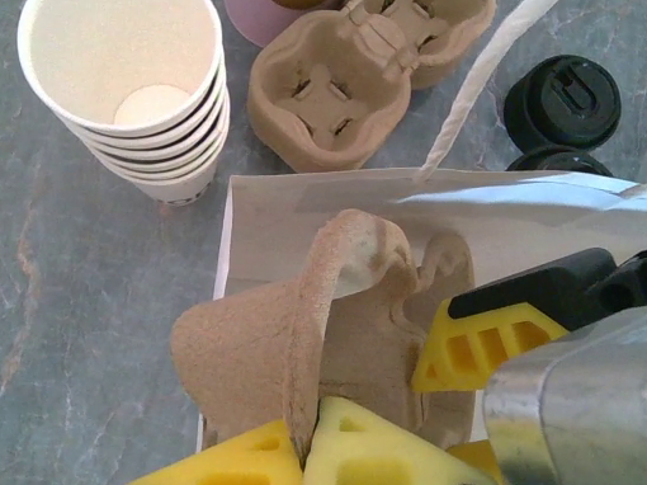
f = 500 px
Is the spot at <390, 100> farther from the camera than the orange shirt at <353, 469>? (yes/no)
not in this picture
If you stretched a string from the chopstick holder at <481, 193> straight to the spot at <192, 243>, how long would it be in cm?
no chopstick holder in this image
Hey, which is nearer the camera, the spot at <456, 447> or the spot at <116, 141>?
spot at <456, 447>
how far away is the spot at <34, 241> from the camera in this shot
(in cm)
38
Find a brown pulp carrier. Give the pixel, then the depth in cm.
<268, 345>, 10 cm
